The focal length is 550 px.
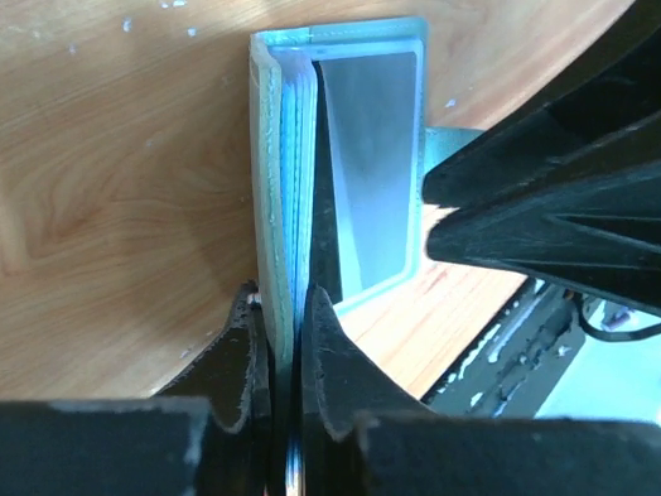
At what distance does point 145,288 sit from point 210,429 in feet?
0.401

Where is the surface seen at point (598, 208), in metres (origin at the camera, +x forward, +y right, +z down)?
(0.150, 0.071, -0.011)

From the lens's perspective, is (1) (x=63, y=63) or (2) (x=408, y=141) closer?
(1) (x=63, y=63)

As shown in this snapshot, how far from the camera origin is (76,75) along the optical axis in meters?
0.119

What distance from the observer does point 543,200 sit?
148 mm

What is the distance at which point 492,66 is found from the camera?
250mm

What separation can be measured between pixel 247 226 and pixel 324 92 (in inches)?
1.91

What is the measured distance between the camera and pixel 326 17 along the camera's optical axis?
0.170m

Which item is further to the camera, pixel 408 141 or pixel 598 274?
pixel 408 141

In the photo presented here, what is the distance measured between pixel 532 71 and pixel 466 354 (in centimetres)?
15.4

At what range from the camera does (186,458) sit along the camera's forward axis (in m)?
0.032

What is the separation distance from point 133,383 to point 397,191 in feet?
0.380

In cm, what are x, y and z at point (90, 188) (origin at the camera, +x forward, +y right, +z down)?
(12.8, -5.9, -1.4)

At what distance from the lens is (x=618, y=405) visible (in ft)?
2.024

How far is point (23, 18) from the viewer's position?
0.355ft

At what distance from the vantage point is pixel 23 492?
3.0 cm

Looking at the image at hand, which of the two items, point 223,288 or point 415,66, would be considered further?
point 415,66
